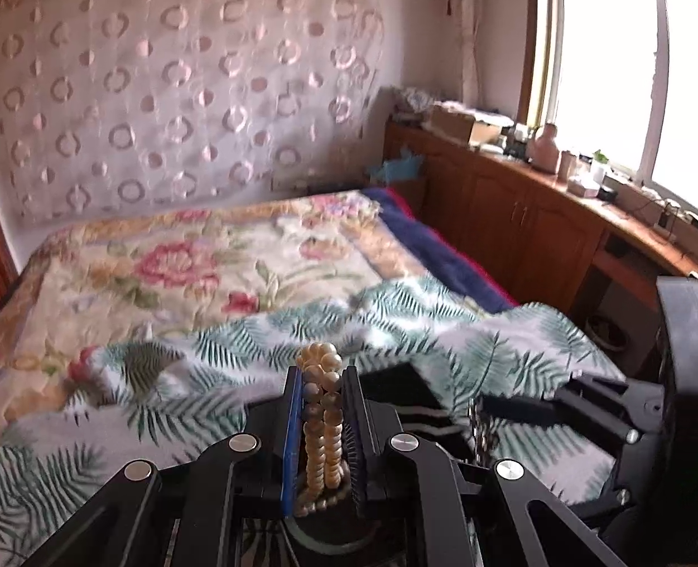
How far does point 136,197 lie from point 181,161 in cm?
33.2

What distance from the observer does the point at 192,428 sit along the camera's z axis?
24.2cm

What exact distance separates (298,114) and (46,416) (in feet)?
6.37

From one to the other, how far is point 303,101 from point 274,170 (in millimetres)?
456

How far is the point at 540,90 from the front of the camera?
151.1 centimetres

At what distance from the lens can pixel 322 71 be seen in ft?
5.59

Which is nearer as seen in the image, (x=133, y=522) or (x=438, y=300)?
(x=133, y=522)

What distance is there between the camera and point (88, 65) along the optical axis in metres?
1.10

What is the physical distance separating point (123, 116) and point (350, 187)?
1429mm

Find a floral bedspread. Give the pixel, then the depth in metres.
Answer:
[190, 269], 0.918 metres

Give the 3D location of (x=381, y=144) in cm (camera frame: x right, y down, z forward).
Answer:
(22.8, -92.2, 214.1)

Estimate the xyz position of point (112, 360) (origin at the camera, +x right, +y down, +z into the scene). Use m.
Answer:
(-0.454, 0.149, 0.536)

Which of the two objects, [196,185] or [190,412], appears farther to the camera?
[196,185]

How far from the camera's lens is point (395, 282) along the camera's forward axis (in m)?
0.91

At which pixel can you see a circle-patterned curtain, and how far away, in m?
[178, 101], 1.471 m

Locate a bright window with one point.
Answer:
(659,90)

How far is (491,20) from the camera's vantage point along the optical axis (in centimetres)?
148.8

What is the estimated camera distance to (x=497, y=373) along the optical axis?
32.4 cm

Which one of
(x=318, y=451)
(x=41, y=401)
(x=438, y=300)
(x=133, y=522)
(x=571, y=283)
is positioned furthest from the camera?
(x=571, y=283)

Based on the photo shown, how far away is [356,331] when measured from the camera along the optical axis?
0.69 m
